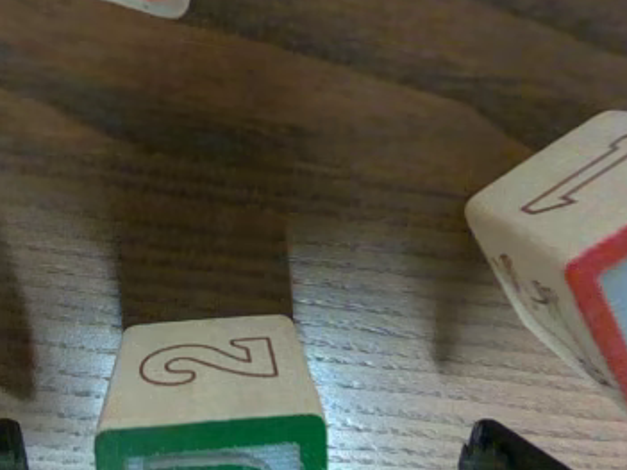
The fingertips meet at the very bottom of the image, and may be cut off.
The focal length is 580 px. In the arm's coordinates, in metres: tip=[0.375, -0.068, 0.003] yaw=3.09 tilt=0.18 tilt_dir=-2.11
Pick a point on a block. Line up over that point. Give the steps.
Block: at (213, 428)
Going straight down, the gripper lands at: (234, 454)
Error right in the image ≈ -0.004 m
Error up in the image ≈ 0.017 m
Image right, in the arm's axes = (cos(yaw), sin(yaw)) = (cos(3.09), sin(3.09)) = (-0.999, 0.052)
Image up, in the arm's axes = (-sin(yaw), cos(yaw)) = (-0.052, -0.999)
Move = error right * image right + error up * image up = -0.004 * (-0.999, 0.052) + 0.017 * (-0.052, -0.999) = (0.003, -0.017) m
Goal = tip + move = (0.375, -0.068) + (0.003, -0.017) = (0.378, -0.085) m
Distance to move = sqrt(0.003^2 + (-0.017)^2) = 0.017 m
Lined up to begin with (within 0.02 m)? 0.017 < 0.02, so yes
